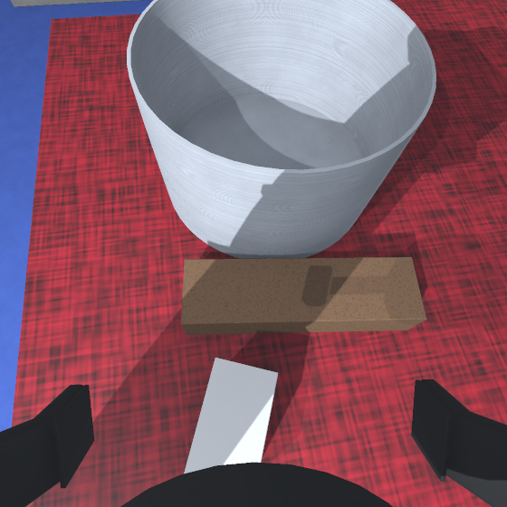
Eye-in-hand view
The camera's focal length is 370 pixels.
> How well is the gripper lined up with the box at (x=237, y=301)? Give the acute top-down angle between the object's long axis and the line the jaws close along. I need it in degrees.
1
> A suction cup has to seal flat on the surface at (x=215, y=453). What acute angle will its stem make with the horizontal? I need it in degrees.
90
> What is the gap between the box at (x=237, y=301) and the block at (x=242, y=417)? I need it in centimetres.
3.5
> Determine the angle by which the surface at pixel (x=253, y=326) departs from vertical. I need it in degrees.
1
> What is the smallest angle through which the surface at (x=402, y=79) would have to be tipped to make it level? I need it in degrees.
89
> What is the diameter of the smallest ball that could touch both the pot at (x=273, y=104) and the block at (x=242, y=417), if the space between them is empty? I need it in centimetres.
11.5
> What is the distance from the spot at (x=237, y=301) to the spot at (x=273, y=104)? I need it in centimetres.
28.9
